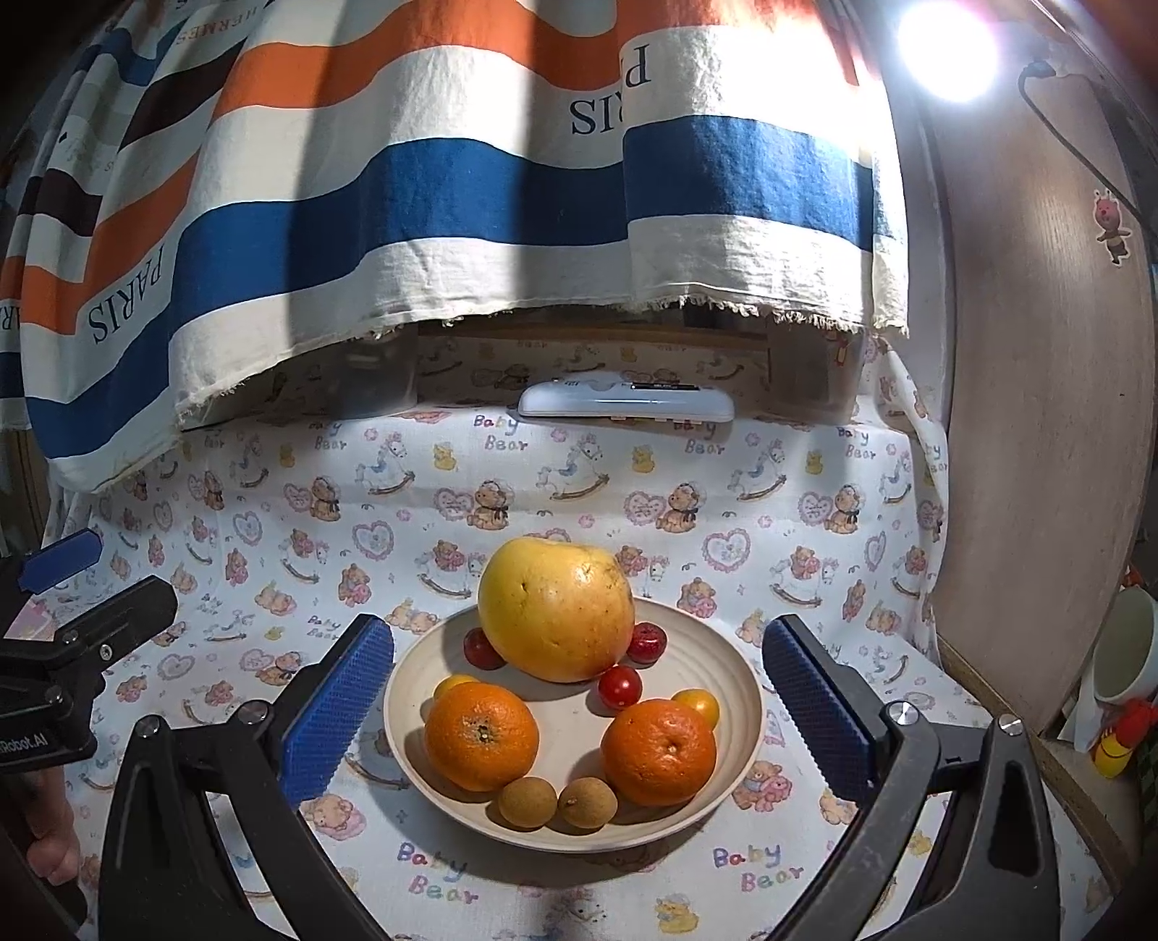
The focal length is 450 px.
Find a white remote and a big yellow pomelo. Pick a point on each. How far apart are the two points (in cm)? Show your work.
White remote: pixel (627, 399), depth ≈ 27.3 cm
Big yellow pomelo: pixel (556, 609), depth ≈ 21.3 cm
Difference in the image plane ≈ 12.2 cm
Depth difference = 27.3 − 21.3 = 6.0 cm
Total distance = √(difference in the image plane² + depth difference²) = √(12.2² + 6.0²) = 13.6 cm
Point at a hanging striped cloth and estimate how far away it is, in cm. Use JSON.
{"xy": [448, 189], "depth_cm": 19.7}
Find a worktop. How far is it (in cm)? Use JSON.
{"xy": [238, 522], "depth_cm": 30.5}
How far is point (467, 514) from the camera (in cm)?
30.4
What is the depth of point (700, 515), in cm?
30.5
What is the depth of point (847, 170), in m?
0.178
